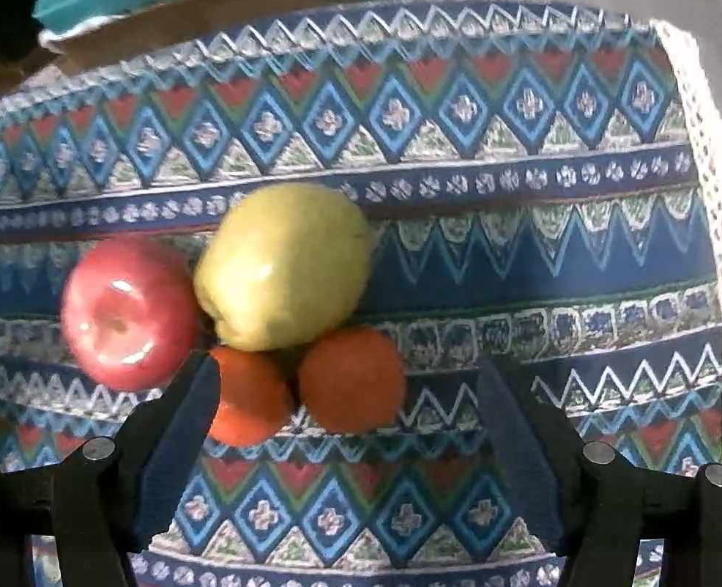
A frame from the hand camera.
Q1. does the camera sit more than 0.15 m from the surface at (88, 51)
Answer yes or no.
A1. Yes.

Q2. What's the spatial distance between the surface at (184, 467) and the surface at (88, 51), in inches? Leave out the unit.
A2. 18.8

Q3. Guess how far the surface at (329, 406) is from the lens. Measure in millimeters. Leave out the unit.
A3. 179

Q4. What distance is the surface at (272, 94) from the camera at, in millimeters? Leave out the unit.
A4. 227

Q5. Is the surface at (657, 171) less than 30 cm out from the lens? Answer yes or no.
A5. Yes.

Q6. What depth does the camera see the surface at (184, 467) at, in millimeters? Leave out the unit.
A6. 85

